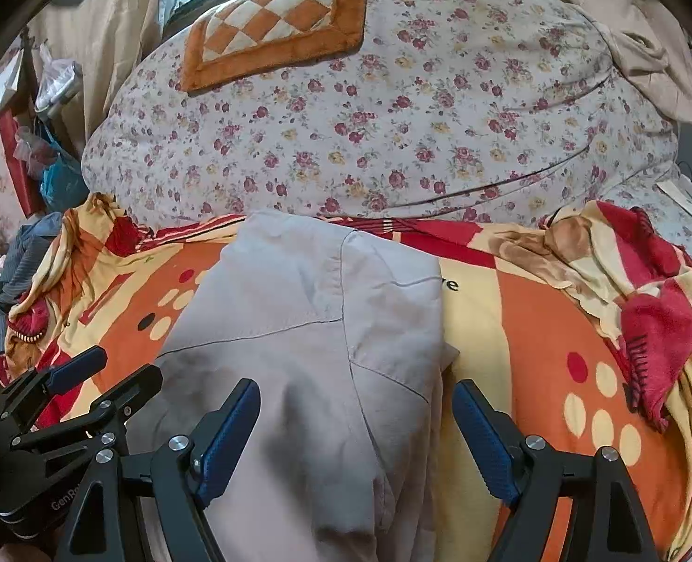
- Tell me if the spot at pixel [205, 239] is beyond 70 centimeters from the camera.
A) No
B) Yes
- A
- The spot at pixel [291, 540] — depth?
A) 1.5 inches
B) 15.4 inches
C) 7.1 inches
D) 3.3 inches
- D
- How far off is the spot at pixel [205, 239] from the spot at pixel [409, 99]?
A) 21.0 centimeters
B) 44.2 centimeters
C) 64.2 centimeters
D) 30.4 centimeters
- B
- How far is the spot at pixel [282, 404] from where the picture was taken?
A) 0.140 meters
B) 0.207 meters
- A
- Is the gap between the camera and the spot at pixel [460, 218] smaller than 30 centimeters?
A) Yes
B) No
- B
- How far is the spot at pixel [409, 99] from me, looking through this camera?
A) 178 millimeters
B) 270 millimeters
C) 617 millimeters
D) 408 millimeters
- D
